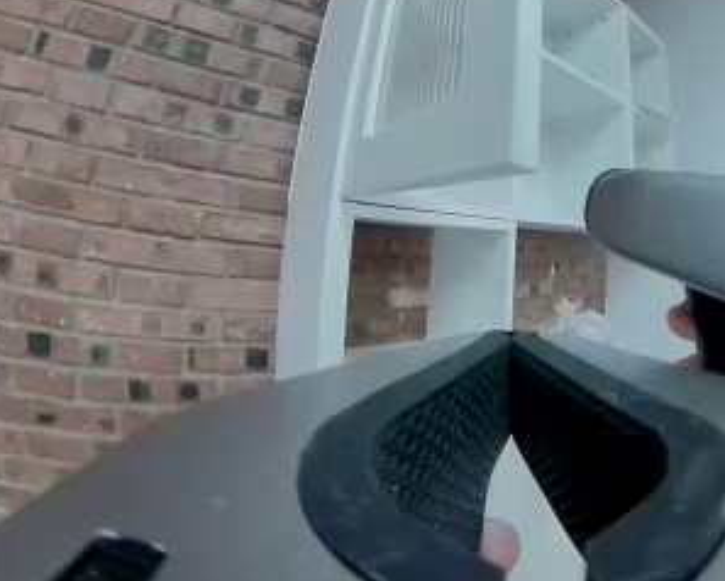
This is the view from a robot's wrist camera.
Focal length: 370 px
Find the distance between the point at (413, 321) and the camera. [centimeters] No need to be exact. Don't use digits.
eighty-six centimetres

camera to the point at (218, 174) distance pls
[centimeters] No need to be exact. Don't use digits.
sixty-five centimetres

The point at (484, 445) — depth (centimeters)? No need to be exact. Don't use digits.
eleven centimetres

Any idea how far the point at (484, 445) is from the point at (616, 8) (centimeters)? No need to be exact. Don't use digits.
one hundred nine centimetres

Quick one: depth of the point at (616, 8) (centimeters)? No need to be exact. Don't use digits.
sixty-one centimetres

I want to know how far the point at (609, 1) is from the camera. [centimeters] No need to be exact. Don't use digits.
fifty-nine centimetres

